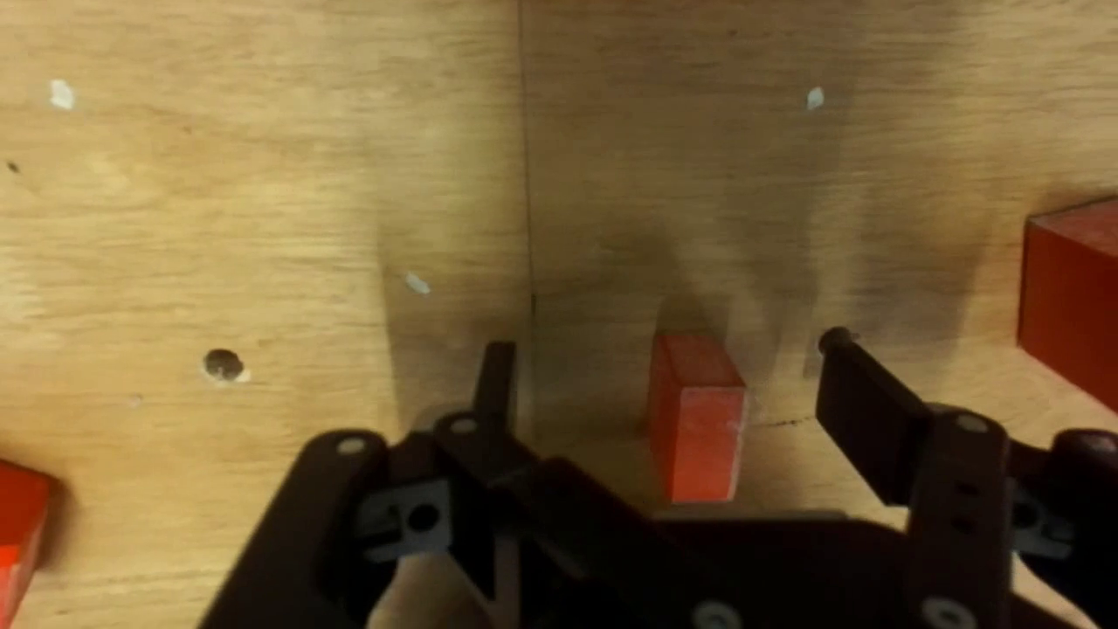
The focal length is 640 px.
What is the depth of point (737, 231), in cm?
15.6
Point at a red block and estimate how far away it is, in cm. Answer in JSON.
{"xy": [696, 387], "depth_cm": 14.3}
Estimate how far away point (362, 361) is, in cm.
16.5
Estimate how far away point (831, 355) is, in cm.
15.7
